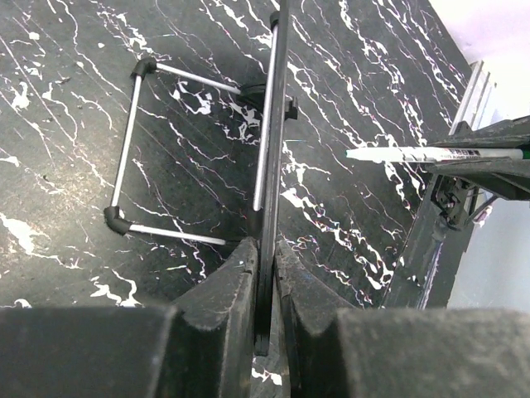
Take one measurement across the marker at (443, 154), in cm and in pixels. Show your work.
Physical size ≈ 12.3 cm
Edge pixels: (347, 154), (528, 154)
Size in the image = 528 - 347 = 181 px
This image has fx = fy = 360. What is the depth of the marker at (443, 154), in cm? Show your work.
Distance = focal length · physical size / size in the image = 360 · 12.3 / 181 = 24.5 cm
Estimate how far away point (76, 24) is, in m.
0.30
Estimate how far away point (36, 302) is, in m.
0.25
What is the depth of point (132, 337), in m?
0.03
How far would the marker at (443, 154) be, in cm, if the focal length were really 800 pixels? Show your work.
Distance = focal length · physical size / size in the image = 800 · 12.3 / 181 = 54.4 cm
